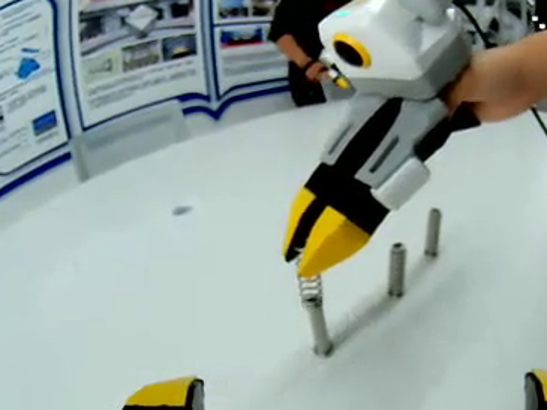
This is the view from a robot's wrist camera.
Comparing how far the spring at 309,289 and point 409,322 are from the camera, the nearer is the spring at 309,289.
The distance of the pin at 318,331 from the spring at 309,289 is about 4.1 cm.
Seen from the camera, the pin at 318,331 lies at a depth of 22.6 cm.
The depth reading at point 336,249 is 18.1 cm.
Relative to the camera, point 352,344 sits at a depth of 24.2 cm.
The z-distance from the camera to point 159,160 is 91.6 cm.
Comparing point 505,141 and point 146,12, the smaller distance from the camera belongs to point 505,141.
